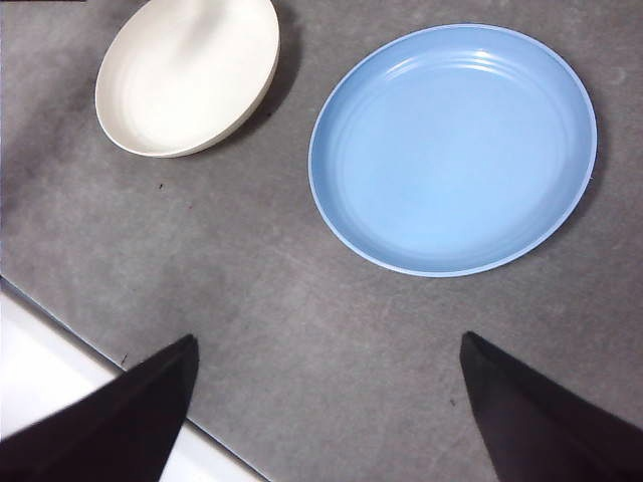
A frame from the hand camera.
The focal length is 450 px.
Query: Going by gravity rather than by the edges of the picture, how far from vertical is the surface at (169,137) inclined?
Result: 76 degrees
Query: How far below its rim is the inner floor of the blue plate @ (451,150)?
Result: 2.1 cm
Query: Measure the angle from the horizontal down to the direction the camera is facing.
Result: 64 degrees
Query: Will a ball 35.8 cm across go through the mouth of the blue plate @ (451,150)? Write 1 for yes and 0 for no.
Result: 0
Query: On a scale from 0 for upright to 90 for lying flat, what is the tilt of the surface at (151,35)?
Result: 56 degrees
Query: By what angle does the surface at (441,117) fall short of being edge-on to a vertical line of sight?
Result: 88 degrees
